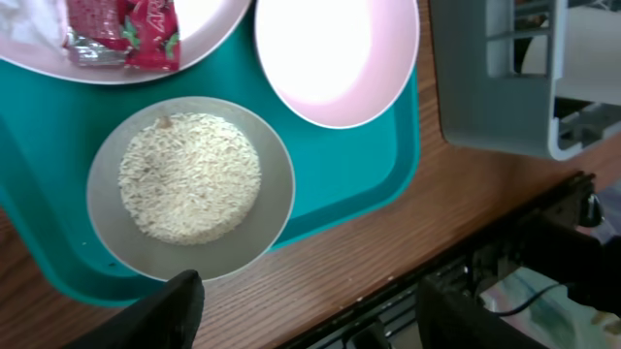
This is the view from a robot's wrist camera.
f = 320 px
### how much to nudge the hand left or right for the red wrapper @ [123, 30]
9.7 centimeters to the left.

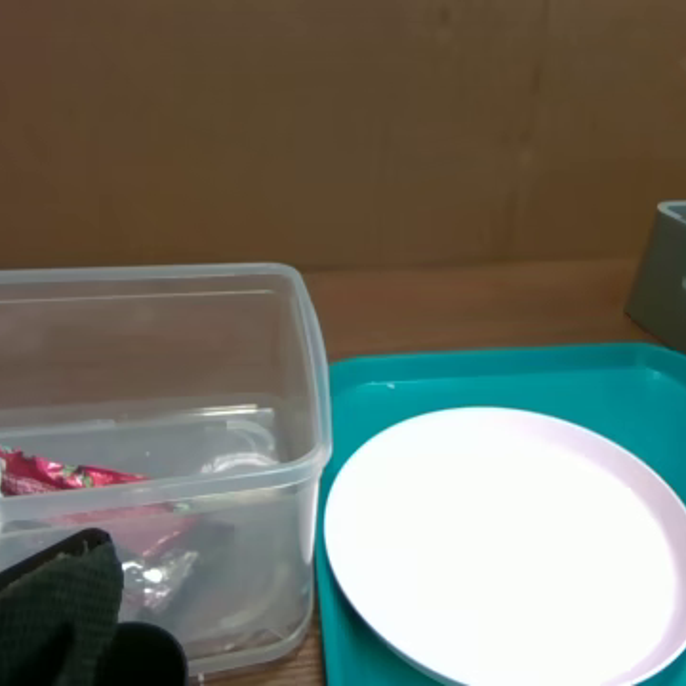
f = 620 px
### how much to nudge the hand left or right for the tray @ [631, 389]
15.8 centimeters to the right.

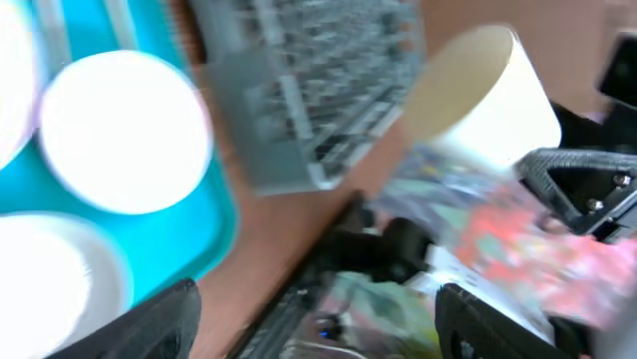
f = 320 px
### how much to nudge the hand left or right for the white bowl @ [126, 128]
16.2 centimeters to the left.

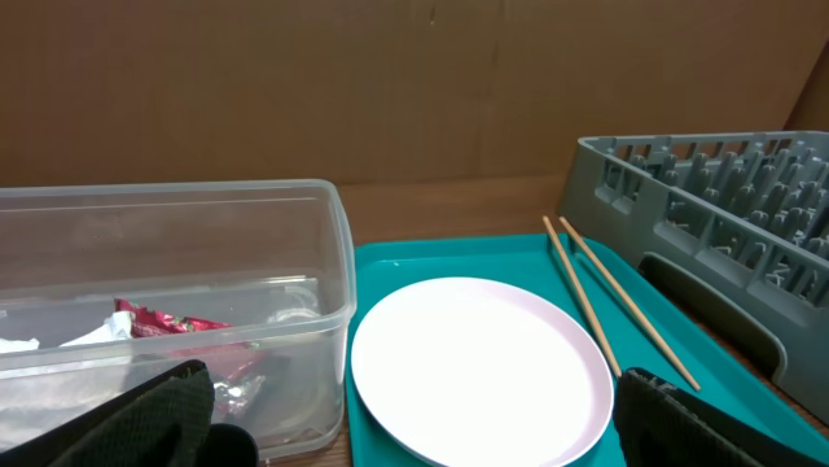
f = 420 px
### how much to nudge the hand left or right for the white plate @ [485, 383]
5.1 centimeters to the right.

